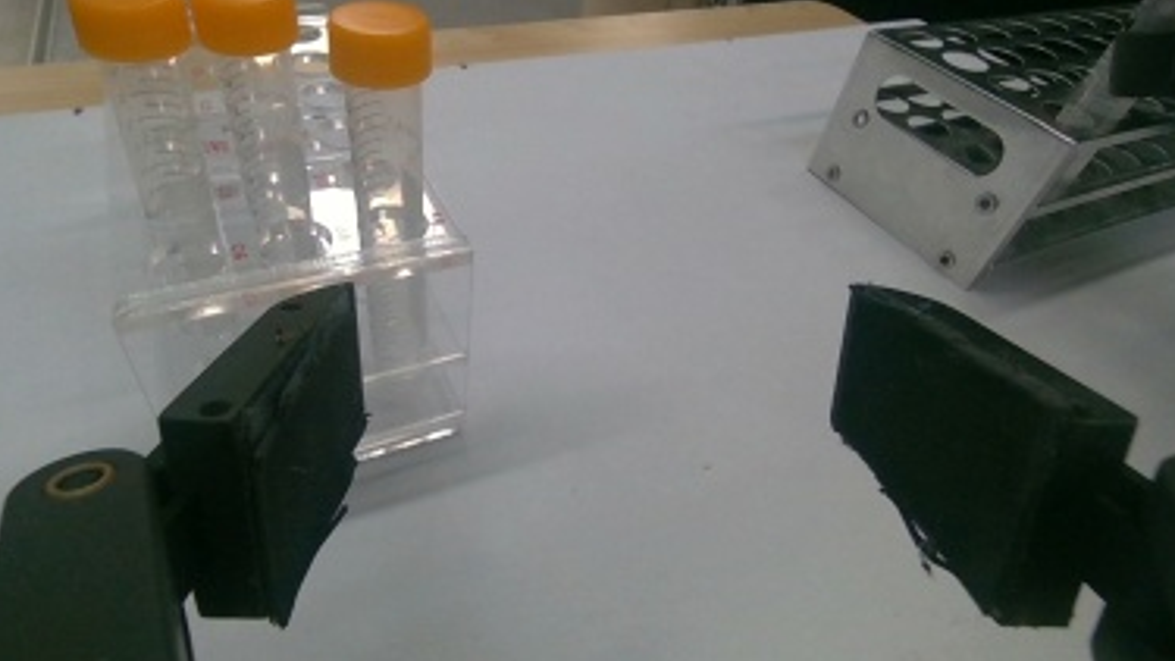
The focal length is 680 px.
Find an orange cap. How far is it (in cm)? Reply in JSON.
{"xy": [380, 29], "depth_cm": 13.2}
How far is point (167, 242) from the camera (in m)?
0.157
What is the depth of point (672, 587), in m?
0.184
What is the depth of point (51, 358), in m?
0.218
